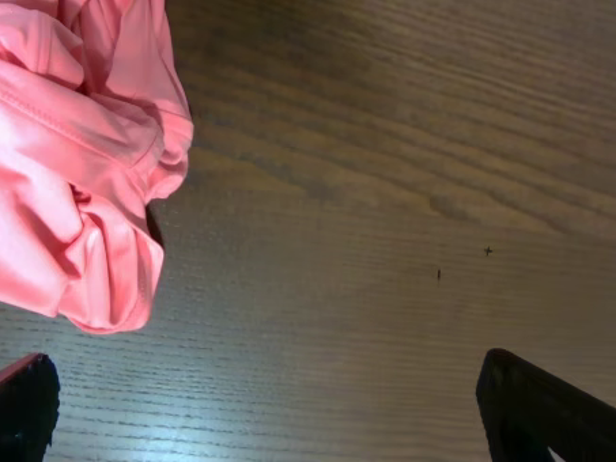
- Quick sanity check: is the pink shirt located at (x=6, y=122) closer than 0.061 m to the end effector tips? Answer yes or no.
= no
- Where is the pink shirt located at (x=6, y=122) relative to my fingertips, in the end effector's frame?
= 0.100 m left, 0.029 m up, 0.102 m forward
